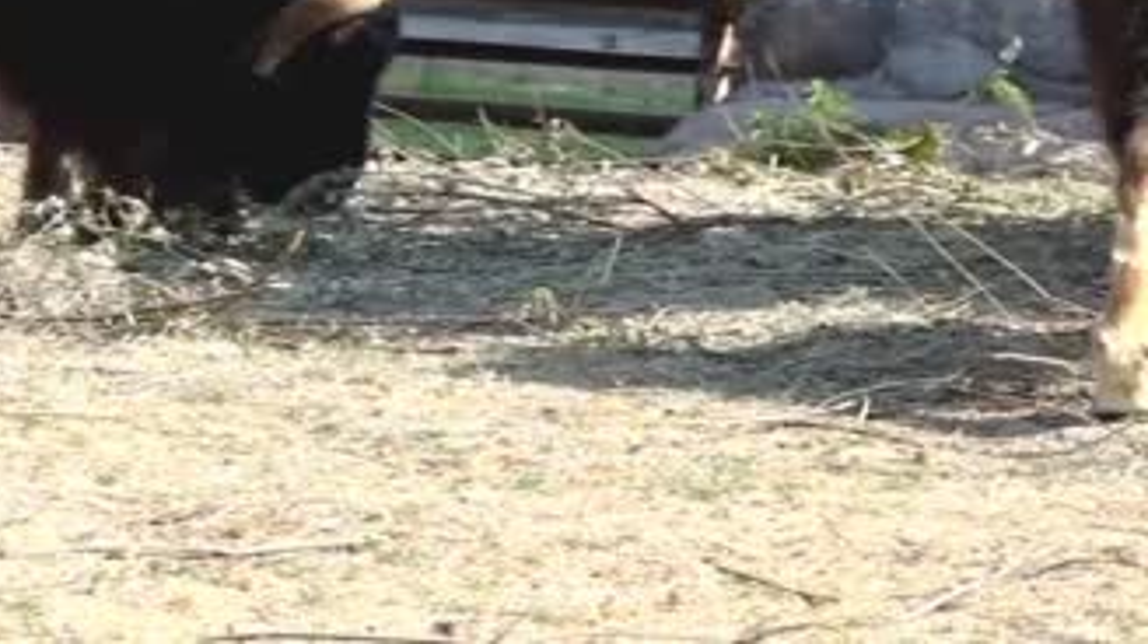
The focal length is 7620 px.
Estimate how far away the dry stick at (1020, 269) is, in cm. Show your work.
Edge pixels: (943, 221), (1080, 313)
Real size ≈ 31.3 cm
Apparent size = sqrt((1080 - 943)^2 + (313 - 221)^2) = 165 px
Depth = focal length * real size / apparent size = 7620 * 31.3 / 165 = 1445.5 cm
